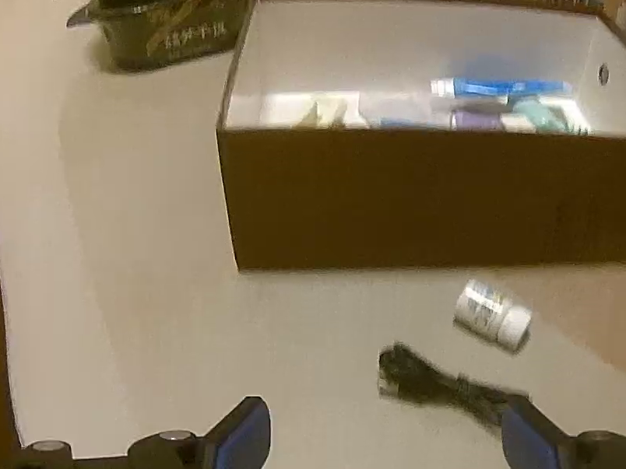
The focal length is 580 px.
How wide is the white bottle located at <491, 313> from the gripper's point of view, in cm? Around 3.2 cm, I'd say.
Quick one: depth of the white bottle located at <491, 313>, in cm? Approximately 36.0 cm.
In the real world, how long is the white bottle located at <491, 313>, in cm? around 5.1 cm
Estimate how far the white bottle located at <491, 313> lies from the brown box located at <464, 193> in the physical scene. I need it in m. About 0.077 m apart.
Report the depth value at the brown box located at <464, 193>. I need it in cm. 36.2 cm or so.
